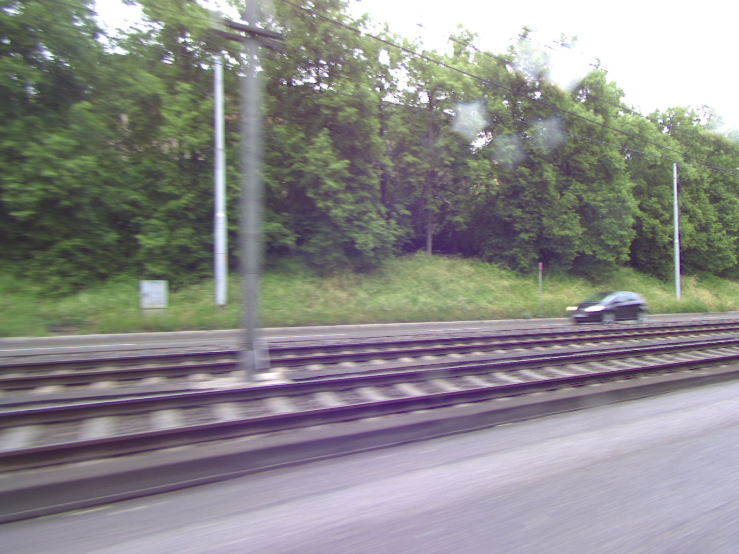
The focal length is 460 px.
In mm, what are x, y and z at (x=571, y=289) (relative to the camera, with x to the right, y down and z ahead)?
(13213, 763, 29085)

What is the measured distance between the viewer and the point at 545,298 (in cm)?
2666

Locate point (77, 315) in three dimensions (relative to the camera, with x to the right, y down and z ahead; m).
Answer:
(-9.80, 1.23, 16.10)

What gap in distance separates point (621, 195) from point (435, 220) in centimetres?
1465

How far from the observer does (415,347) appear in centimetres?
1109

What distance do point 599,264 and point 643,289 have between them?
522 cm

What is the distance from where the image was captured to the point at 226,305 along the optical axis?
1839 cm

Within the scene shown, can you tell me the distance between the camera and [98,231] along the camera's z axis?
1844cm

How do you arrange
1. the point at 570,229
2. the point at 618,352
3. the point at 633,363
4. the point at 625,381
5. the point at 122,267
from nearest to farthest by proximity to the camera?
the point at 625,381, the point at 633,363, the point at 618,352, the point at 122,267, the point at 570,229

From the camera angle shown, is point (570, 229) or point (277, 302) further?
point (570, 229)

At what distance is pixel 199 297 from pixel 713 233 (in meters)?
42.6

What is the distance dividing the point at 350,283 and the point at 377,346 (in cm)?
1197

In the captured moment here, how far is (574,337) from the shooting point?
12042 millimetres

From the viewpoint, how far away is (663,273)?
37163 millimetres

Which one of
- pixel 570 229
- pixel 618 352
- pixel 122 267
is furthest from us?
pixel 570 229

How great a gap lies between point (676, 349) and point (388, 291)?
13.9 metres

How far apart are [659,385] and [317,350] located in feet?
21.8

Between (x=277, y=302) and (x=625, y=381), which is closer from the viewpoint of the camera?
(x=625, y=381)

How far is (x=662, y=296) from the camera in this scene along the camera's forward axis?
1241 inches

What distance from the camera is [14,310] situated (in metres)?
15.5

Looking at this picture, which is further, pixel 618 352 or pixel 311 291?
pixel 311 291

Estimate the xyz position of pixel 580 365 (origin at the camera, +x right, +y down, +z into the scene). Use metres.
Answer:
(4.16, 1.69, 8.78)

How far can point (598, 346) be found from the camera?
10.8 meters
